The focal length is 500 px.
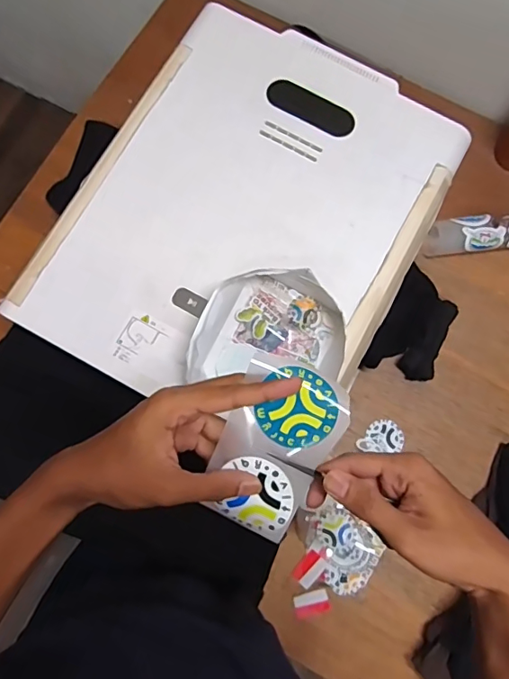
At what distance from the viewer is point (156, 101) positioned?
0.650 metres

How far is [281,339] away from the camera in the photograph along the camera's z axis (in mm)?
572

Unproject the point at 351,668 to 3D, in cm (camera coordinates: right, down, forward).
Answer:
(13.0, 44.2, 67.3)

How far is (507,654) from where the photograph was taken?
1.076ft

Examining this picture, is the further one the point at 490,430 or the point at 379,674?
the point at 490,430

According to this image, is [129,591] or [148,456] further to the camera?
[129,591]

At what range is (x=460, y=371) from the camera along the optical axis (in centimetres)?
76.5

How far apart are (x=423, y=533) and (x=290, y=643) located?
450 millimetres

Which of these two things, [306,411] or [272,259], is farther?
[272,259]

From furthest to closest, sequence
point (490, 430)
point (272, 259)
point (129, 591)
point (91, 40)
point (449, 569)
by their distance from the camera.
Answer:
point (91, 40) → point (490, 430) → point (272, 259) → point (129, 591) → point (449, 569)

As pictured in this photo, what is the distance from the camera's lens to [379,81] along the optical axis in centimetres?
67.0

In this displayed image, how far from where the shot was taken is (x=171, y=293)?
0.596 m

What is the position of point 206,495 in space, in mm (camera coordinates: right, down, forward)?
(-33, 108, 347)

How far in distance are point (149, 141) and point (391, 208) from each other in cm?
31.6

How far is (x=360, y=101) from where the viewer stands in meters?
0.653

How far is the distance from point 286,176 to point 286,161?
0.020 metres

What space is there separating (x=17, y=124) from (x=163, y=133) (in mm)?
1444

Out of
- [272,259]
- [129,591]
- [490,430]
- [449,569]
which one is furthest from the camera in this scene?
[490,430]

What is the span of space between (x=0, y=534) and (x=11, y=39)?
199.0 centimetres

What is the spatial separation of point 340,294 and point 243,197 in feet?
0.574

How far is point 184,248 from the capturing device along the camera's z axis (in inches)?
24.21

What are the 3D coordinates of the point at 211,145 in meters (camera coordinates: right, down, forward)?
(-0.055, -0.248, 0.641)

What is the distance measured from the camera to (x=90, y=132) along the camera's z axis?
32.17 inches
